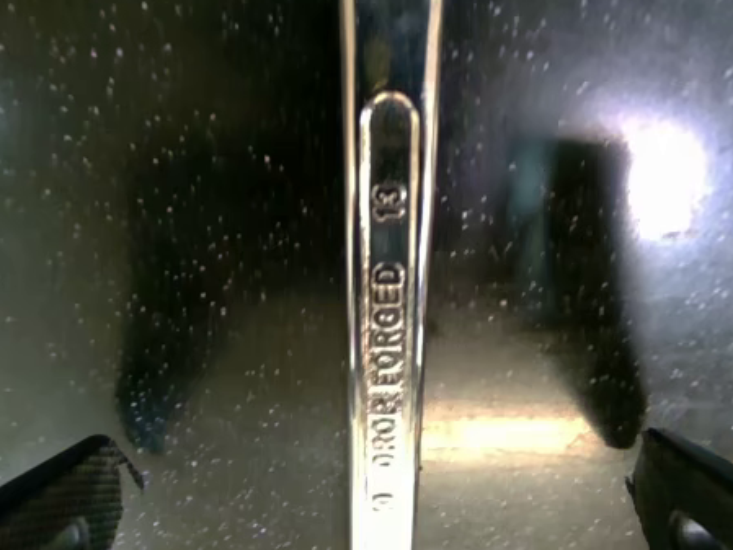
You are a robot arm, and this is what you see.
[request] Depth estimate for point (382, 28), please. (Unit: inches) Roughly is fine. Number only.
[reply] 3
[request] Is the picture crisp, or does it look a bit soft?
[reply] A bit soft and grainy
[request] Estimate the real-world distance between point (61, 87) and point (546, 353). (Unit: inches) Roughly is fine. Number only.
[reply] 3
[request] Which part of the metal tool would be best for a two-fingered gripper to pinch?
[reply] The narrow shaft, across its sides
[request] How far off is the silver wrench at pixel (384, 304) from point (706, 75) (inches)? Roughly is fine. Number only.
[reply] 2
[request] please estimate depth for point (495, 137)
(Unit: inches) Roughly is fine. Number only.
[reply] 3
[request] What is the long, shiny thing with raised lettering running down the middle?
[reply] It looks like a silver metal wrench, seen along its handle.
